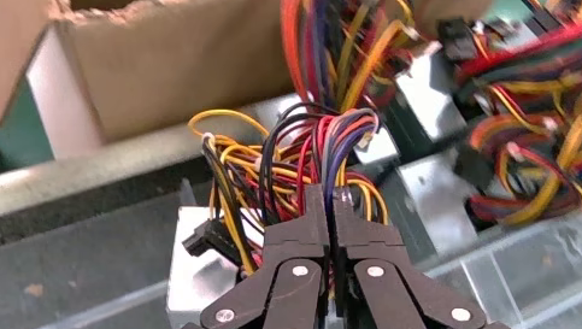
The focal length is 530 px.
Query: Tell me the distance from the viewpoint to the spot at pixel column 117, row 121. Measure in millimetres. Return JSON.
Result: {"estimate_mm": 381}
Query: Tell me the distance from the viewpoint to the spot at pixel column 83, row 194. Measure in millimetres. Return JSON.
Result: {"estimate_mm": 389}
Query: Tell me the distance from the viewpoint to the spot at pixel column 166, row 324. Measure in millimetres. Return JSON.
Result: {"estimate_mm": 413}
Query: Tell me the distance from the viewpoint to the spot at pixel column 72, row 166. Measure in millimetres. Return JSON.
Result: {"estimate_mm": 378}
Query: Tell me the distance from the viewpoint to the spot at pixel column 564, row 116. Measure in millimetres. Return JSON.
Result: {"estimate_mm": 322}
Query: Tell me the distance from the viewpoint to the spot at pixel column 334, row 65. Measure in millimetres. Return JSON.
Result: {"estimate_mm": 317}
